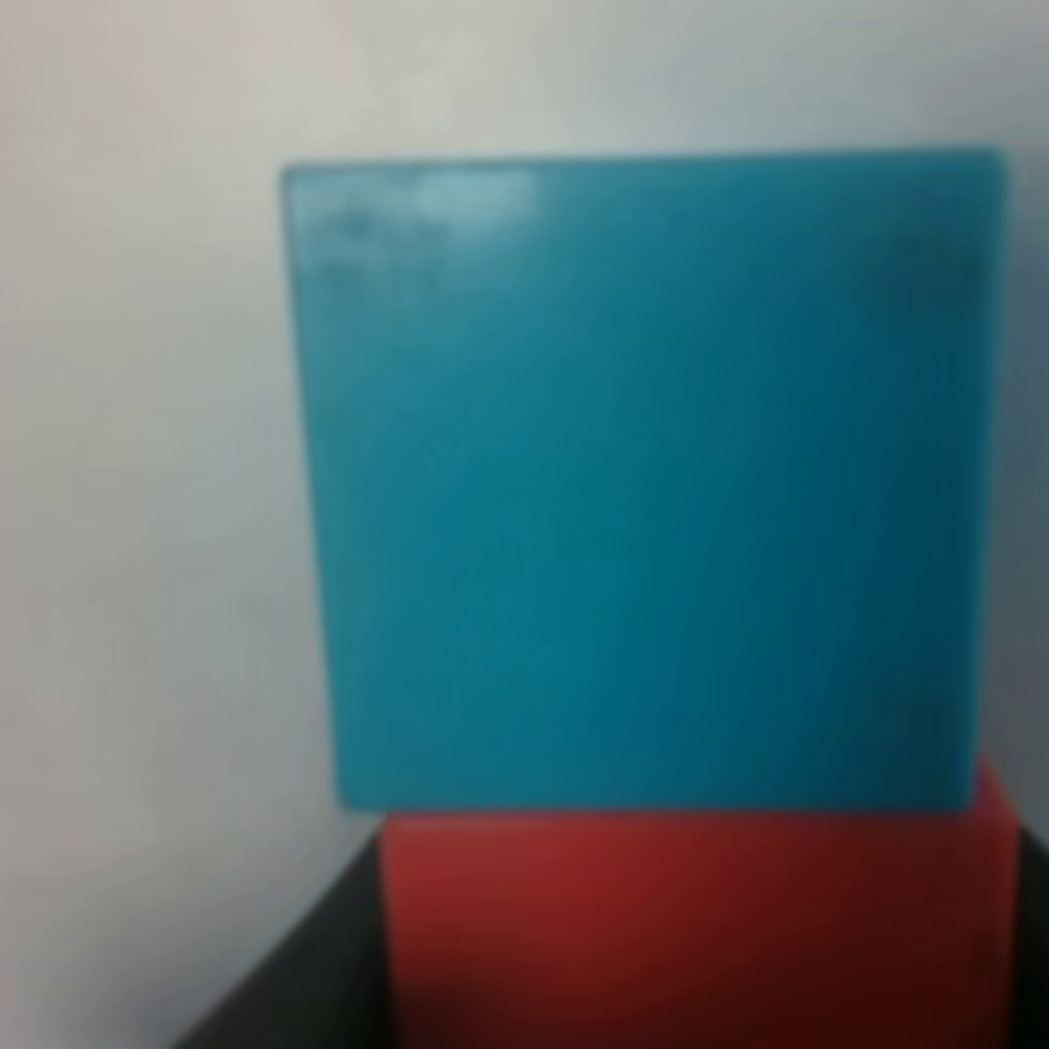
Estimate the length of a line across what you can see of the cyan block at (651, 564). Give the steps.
Real span ≈ 4.6 cm
Edge pixels: (643, 160), (657, 807)
Apparent span = √((657 − 643)² + (807 − 160)²) = 647 px
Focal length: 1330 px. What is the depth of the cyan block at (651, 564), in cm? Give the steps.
Distance = focal length × real span / apparent span = 1330 × 4.6 / 647 = 9.5 cm
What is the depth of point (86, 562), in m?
0.134
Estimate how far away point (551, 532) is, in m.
0.093
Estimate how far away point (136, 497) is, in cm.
13.2
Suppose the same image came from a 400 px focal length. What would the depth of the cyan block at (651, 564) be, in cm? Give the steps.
Distance = focal length × real span / apparent span = 400 × 4.6 / 647 = 2.8 cm
